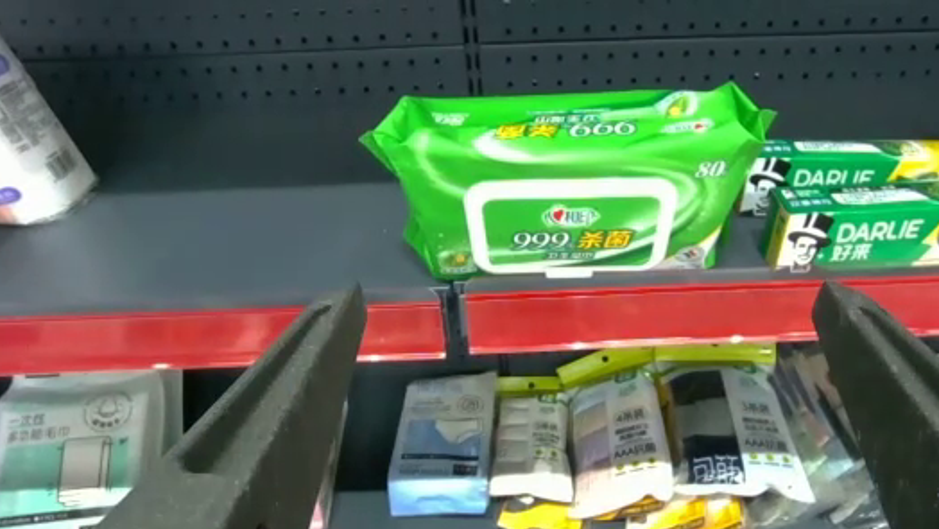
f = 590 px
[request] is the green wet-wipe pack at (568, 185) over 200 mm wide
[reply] No
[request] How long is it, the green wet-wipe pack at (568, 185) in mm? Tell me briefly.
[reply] Probably 183 mm.
